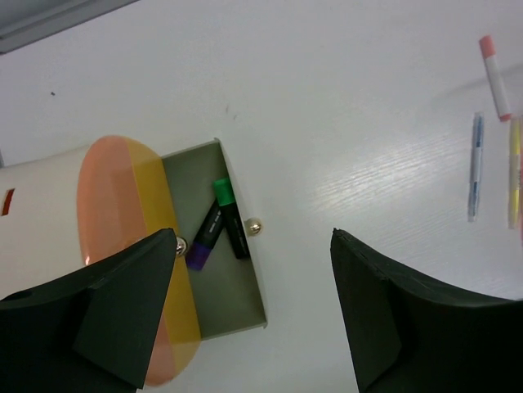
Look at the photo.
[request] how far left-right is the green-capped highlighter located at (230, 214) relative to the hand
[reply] 34 millimeters to the left
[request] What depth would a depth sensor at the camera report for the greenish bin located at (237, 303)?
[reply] 387 millimeters
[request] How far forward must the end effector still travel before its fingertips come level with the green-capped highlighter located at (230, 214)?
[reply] 159 millimeters
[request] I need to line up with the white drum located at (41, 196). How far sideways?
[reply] 149 millimeters to the left
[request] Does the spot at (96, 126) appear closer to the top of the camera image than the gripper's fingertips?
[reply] Yep
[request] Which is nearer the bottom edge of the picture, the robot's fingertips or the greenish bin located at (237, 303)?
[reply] The greenish bin located at (237, 303)
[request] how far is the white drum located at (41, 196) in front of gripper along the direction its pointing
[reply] 62 millimeters
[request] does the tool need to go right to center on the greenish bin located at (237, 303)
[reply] Nope
